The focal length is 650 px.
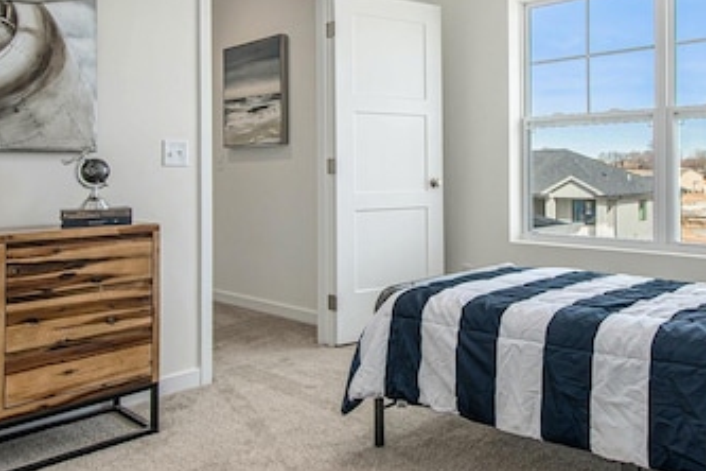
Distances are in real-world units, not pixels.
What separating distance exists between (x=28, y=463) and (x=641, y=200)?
10.7 ft

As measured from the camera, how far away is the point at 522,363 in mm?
2150

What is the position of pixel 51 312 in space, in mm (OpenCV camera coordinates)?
(-1098, 271, 2588)

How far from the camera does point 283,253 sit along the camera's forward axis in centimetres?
508

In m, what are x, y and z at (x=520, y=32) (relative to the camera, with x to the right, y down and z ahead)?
(1.15, -1.39, 4.27)

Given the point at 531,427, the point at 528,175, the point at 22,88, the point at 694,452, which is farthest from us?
the point at 528,175

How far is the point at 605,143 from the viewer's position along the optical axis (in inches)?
154

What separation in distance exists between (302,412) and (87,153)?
59.2 inches

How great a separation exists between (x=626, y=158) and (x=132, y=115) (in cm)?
279

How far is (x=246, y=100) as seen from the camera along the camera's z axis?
5242mm

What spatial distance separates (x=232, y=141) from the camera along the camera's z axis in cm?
540

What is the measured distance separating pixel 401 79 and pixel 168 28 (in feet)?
5.25

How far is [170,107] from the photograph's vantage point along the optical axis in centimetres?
335

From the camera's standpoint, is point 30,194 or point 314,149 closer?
point 30,194

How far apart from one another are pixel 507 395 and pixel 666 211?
203cm

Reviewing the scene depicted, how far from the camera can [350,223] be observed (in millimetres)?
4154

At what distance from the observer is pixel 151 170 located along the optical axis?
3.30 metres

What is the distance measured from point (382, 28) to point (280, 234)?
69.7 inches

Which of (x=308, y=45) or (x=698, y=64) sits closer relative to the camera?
(x=698, y=64)

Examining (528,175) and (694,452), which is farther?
(528,175)

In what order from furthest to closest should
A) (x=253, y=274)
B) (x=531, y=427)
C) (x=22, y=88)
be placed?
(x=253, y=274)
(x=22, y=88)
(x=531, y=427)

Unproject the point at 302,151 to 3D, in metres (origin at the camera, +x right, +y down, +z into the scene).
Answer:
(-0.36, -0.63, 4.86)

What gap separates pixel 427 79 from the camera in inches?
174
